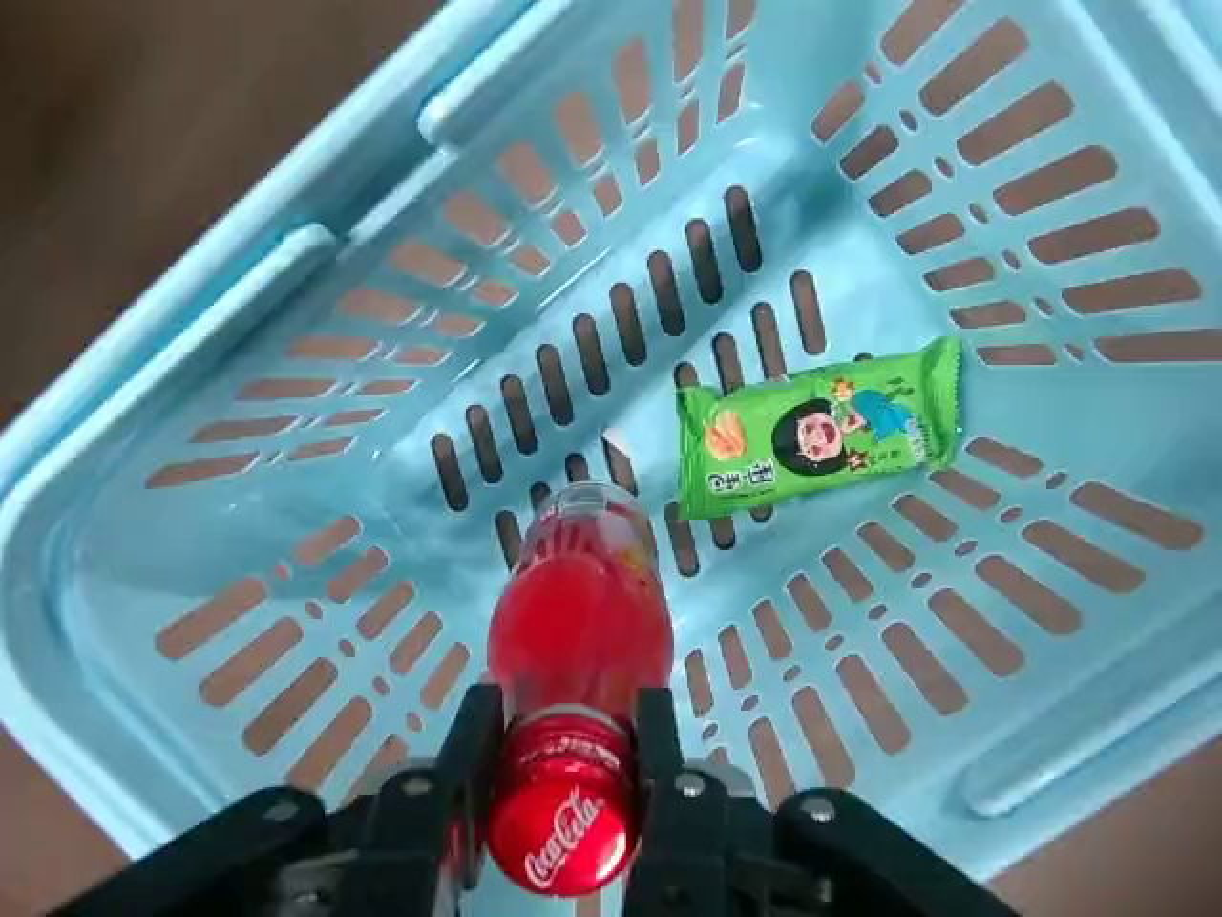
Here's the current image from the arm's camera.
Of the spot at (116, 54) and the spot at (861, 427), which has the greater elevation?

spot at (861, 427)

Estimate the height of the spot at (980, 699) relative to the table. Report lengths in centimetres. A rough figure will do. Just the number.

15

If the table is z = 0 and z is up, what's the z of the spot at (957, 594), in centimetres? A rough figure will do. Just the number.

11

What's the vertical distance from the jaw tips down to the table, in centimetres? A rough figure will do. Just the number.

20

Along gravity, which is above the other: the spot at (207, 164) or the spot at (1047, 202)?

spot at (1047, 202)

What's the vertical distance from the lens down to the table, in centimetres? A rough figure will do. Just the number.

35

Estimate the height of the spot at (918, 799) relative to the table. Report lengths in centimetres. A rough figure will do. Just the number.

17

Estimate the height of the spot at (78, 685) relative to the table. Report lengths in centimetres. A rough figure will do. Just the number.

18

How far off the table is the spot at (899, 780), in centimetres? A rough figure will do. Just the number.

16

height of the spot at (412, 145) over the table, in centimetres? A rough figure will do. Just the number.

17

